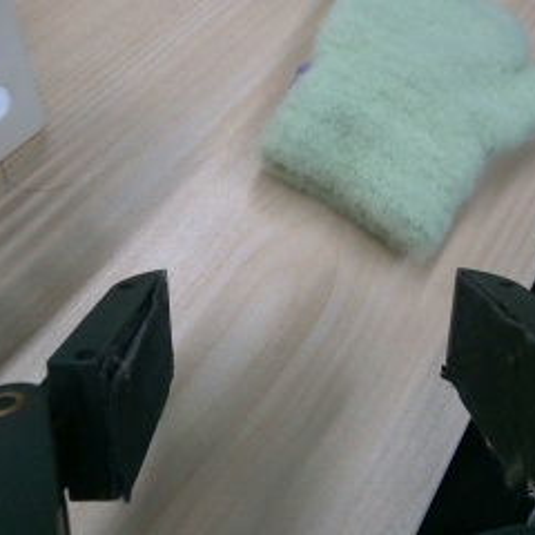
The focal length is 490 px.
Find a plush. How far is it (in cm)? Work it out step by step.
Location: (420, 94)
Edge pixels: (315, 47), (492, 155)
Size in the image = √((492 − 315)² + (155 − 47)²) = 207 px
True size ≈ 6.3 cm
Distance = focal length × true size ÷ size in the image = 490 × 6.3 ÷ 207 = 14.9 cm
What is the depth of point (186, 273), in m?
0.132
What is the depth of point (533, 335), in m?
0.071
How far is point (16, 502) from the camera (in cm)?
4.9
